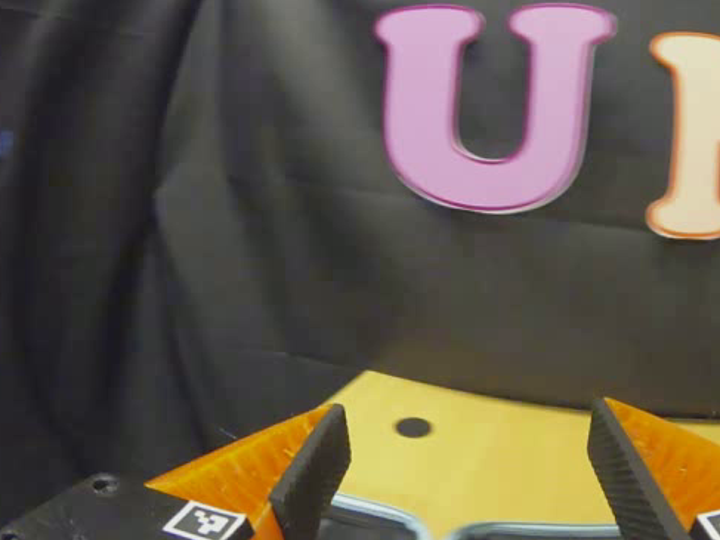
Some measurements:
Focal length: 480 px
I'd like to know the distance between pixel (194, 413) and the light wooden bench at (488, 465).
a. 38.6 centimetres b. 60.2 centimetres c. 24.7 centimetres
b. 60.2 centimetres
which one closer to camera, pixel (194, 413) or the light wooden bench at (488, 465)?
a. the light wooden bench at (488, 465) b. pixel (194, 413)
a. the light wooden bench at (488, 465)
depth of pixel (467, 454) relative to pixel (686, 453), how much more
a. 141.7 centimetres b. 44.4 centimetres c. 79.3 centimetres
b. 44.4 centimetres
Compute the depth of pixel (175, 309) in camera coordinates.
a. 23.8 centimetres b. 44.4 centimetres c. 83.1 centimetres d. 155.5 centimetres
c. 83.1 centimetres
Pixel (402, 278) — depth?
a. 66.5 centimetres b. 42.1 centimetres
a. 66.5 centimetres
Next: pixel (277, 209) or pixel (504, 528), which is closer to the camera?
a. pixel (504, 528) b. pixel (277, 209)
a. pixel (504, 528)
